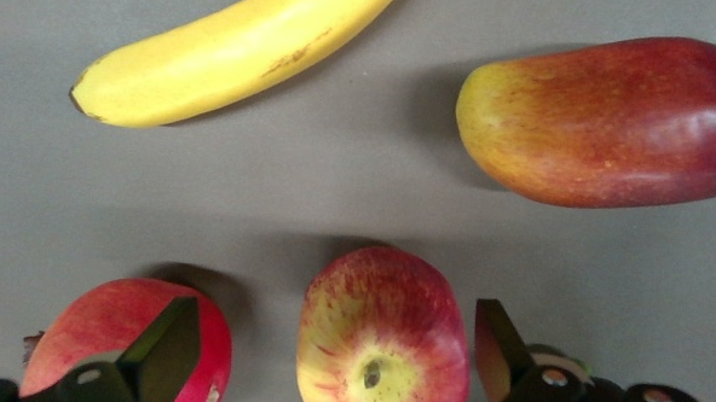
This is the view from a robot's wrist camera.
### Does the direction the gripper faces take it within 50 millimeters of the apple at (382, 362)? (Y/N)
Y.

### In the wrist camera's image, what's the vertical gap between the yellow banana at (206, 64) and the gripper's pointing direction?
Up: 93 millimeters.

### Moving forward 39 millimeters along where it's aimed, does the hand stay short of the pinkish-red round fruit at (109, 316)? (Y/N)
N.

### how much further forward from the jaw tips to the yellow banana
27 millimeters.

